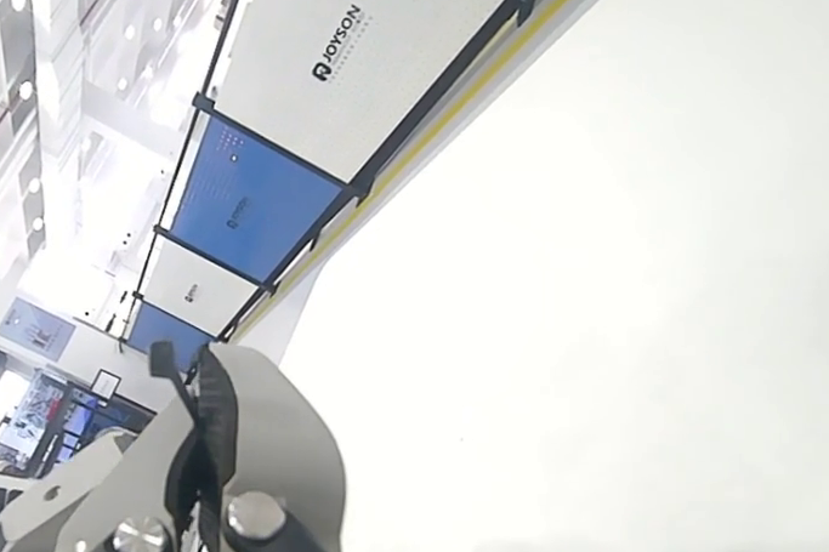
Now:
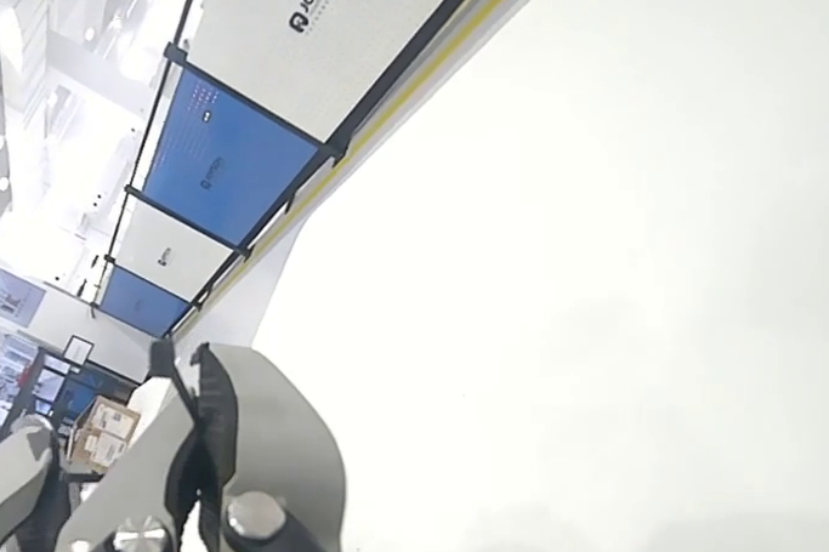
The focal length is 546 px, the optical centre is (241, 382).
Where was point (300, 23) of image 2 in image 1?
[323, 72]
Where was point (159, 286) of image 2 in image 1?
[186, 322]
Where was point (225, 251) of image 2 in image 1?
[250, 288]
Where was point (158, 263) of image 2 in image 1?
[185, 299]
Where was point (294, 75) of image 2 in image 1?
[317, 120]
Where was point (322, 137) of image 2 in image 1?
[345, 178]
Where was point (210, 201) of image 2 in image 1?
[236, 240]
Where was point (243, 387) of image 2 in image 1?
moved
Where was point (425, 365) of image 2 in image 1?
[442, 403]
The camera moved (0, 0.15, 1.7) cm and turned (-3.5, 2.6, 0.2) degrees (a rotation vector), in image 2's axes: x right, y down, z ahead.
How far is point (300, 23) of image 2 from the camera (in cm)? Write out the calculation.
Same point in image 1: (323, 72)
Lens distortion: small
Corrected for the turn = (323, 72) rotated by (3.5, -2.6, -0.2) degrees = (299, 28)
Shift in y = 28 - 23 = 5 px, too small to triangulate
Depth ≈ 178.7 cm
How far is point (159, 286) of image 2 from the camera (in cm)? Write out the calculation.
Same point in image 1: (186, 322)
Lens distortion: small
Corrected for the turn = (186, 322) rotated by (3.5, -2.6, -0.2) degrees = (160, 288)
Shift in y = 288 - 286 = 2 px, too small to triangulate
Depth ≈ 345.5 cm
